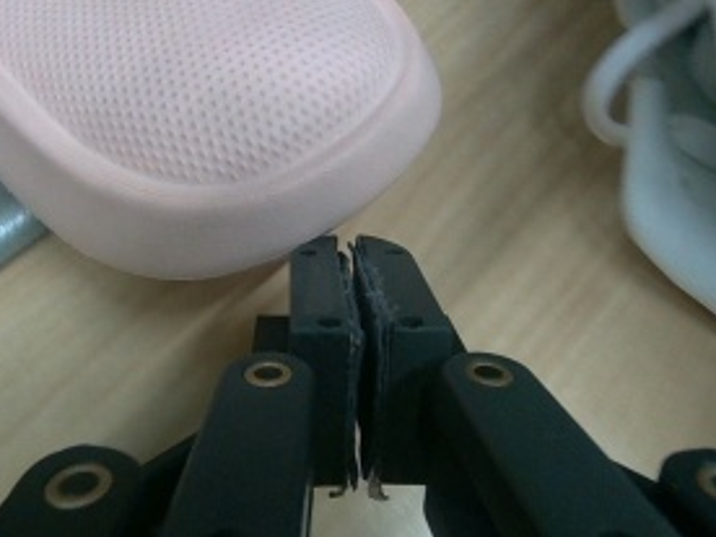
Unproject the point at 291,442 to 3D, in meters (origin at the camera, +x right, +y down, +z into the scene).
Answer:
(-0.007, 0.019, 0.060)

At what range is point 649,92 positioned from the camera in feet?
0.43

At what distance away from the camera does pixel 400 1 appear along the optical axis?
17.5 cm

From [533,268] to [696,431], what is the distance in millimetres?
48

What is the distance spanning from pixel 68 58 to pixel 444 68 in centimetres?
10.2

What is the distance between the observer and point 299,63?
0.09 metres

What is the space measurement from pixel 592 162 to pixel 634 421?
0.223ft

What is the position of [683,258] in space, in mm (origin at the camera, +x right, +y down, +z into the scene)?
(68, -2, 127)

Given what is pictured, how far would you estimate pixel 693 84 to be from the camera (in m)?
0.14

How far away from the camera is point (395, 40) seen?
10.7 centimetres

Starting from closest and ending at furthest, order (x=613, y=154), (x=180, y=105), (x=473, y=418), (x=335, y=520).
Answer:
(x=473, y=418), (x=180, y=105), (x=335, y=520), (x=613, y=154)

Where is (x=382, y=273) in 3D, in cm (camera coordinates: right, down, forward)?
(0.4, 0.1, 9.3)

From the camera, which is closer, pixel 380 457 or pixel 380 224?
pixel 380 457

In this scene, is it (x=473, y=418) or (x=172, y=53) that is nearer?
(x=473, y=418)

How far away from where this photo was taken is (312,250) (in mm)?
100

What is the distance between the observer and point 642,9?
134mm

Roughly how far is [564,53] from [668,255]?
77 mm

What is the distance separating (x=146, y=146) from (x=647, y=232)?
103 mm

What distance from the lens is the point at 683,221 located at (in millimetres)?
128

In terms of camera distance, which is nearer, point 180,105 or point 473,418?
point 473,418

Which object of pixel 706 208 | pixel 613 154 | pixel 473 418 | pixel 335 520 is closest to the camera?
pixel 473 418

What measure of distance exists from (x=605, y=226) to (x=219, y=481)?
0.411 ft

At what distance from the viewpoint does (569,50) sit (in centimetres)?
17.5
